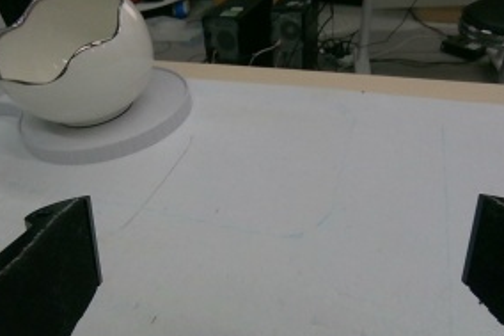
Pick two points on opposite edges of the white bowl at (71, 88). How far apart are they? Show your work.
Actual span ≈ 12.4 cm
Edge pixels: (21, 107), (133, 6)
Apparent span = √((133 − 21)² + (107 − 6)²) = 151 px
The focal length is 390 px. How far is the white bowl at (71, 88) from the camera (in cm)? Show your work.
Depth = focal length × actual span / apparent span = 390 × 12.4 / 151 = 32.0 cm
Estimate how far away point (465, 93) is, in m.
0.359
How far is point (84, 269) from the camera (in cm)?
8.4
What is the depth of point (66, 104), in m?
0.307
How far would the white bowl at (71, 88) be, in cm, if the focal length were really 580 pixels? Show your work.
Depth = focal length × actual span / apparent span = 580 × 12.4 / 151 = 47.6 cm
